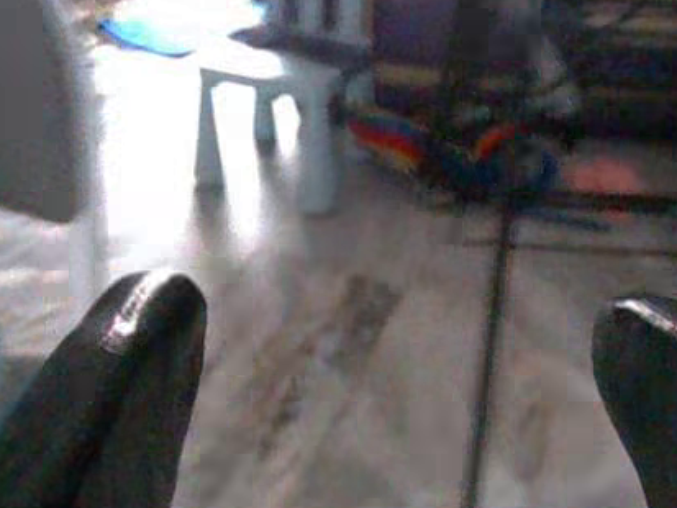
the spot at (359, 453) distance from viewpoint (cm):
88.3
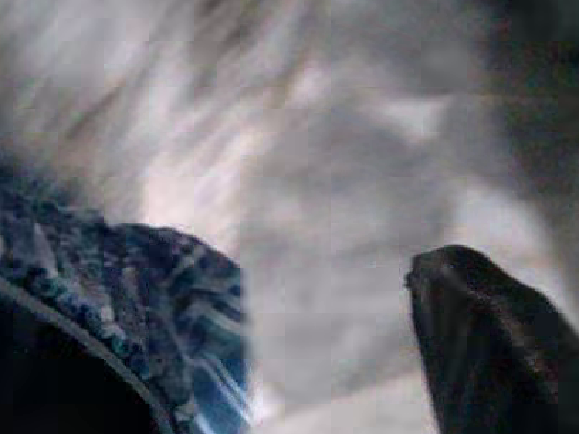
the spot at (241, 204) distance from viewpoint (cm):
84.3
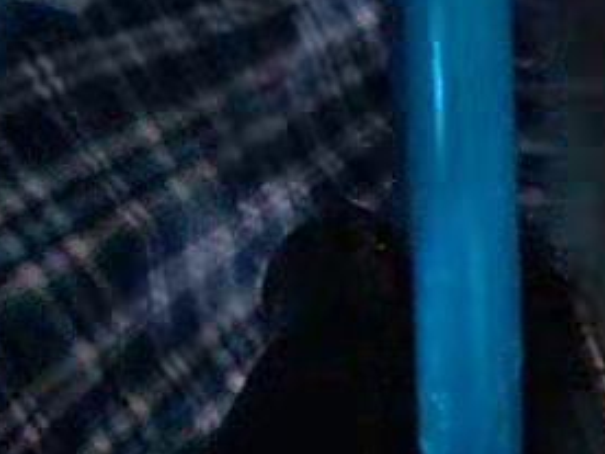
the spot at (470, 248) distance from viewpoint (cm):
6.1
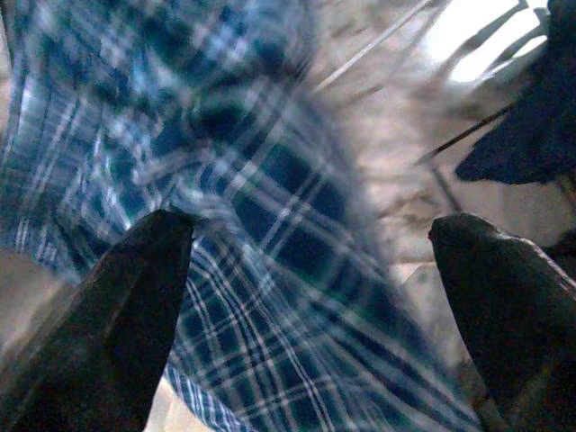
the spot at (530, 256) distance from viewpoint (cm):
7.0
